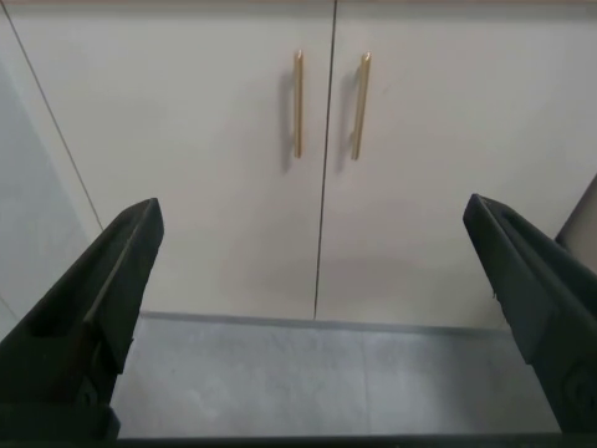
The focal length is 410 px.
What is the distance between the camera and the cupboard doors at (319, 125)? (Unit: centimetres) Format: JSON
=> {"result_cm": 57.2}
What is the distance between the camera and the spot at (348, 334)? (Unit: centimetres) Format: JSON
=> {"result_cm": 99.0}
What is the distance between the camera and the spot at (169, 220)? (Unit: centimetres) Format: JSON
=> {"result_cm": 70.3}
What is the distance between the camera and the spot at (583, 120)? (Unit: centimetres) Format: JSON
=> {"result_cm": 55.8}
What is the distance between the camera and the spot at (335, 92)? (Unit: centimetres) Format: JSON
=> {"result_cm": 53.9}
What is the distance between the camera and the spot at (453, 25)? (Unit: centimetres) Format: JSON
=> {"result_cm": 47.8}
